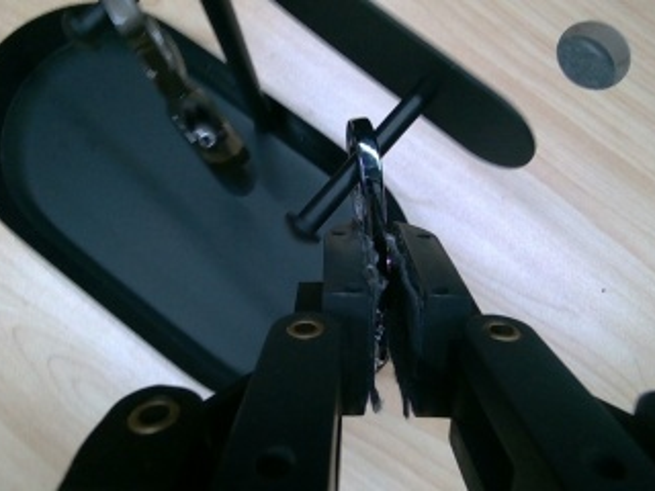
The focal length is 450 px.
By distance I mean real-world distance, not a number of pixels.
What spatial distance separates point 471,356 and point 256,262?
0.220 meters

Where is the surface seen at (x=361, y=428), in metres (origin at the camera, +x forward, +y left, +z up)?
(0.267, -0.020, -0.110)

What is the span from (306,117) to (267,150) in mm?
34

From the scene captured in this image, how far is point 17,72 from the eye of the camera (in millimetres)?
288

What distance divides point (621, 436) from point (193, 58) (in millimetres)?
306

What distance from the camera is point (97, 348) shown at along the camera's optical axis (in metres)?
0.277

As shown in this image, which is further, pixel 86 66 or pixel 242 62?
pixel 86 66

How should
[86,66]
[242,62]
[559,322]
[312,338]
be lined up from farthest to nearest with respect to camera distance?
[86,66] → [559,322] → [242,62] → [312,338]

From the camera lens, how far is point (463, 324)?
77 mm

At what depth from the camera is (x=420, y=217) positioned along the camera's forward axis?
0.283 meters

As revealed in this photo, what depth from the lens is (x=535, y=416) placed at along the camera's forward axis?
54mm

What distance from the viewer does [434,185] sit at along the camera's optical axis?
286 millimetres

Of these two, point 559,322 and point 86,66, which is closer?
point 559,322

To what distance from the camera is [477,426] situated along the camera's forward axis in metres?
0.069

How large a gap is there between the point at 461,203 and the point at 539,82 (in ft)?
0.329

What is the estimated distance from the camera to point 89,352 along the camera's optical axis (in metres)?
0.277

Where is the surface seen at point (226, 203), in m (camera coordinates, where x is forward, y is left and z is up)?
(0.283, 0.064, 0.027)

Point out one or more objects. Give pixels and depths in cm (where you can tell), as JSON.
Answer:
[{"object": "metal key ring", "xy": [365, 144]}, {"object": "grey round cap", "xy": [592, 54], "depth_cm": 29.6}]
